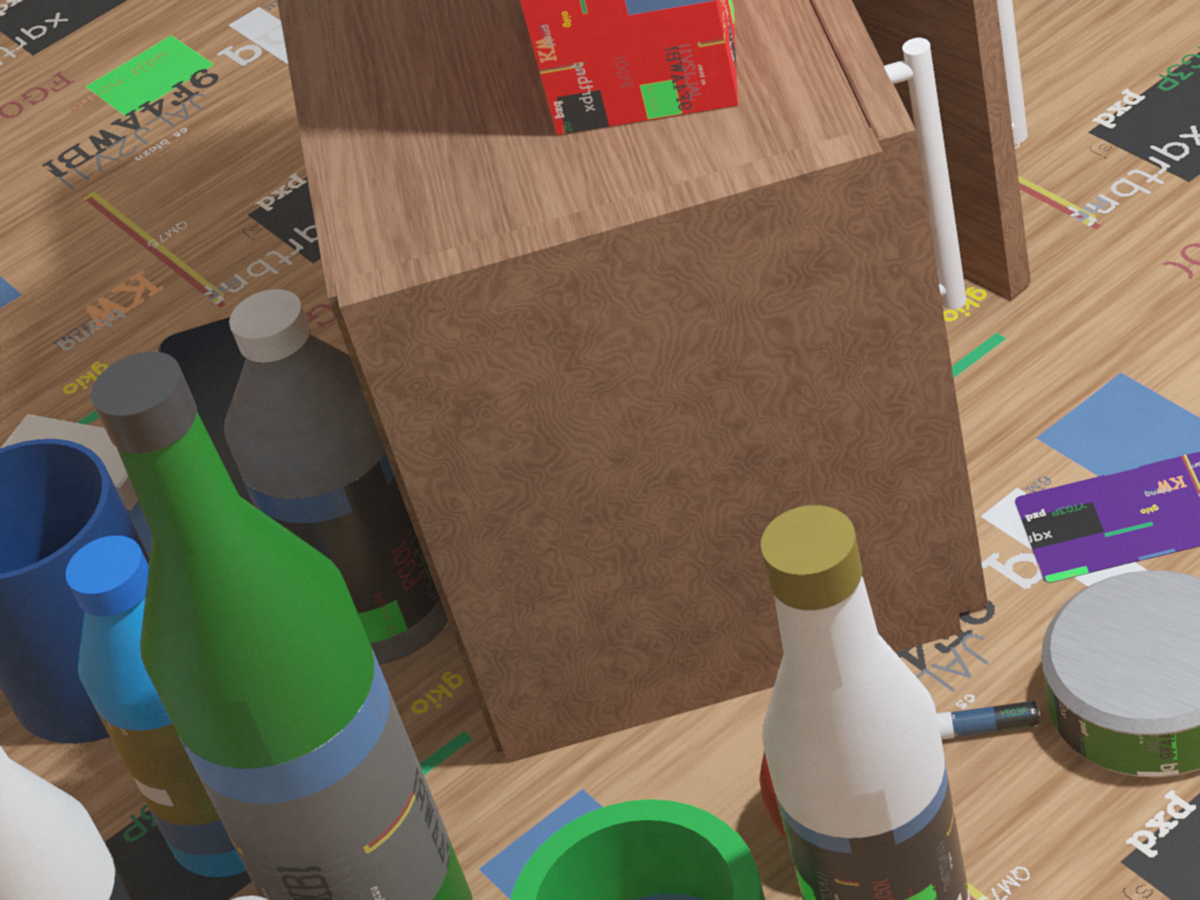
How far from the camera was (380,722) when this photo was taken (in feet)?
2.990

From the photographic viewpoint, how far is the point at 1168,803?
97.8cm

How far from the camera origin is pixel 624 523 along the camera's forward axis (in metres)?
0.983

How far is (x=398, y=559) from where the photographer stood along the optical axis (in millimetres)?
1086

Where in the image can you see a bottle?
(327, 470)

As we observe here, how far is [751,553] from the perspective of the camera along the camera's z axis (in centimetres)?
100.7

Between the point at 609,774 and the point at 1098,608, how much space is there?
21.2cm

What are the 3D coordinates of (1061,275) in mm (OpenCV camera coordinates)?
(221, -84, 1209)

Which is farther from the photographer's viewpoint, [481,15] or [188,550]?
[481,15]

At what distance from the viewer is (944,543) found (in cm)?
102.4

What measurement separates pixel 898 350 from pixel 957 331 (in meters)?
0.253

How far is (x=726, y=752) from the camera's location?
1.042 m

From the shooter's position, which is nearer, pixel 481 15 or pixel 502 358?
pixel 502 358

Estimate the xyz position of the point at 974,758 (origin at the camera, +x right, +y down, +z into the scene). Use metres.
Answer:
(0.151, 0.124, 1.013)

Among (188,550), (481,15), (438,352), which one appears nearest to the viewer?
(188,550)

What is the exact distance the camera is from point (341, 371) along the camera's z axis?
3.416 ft

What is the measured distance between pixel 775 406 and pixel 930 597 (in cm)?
13.5

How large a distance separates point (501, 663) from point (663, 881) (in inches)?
4.33
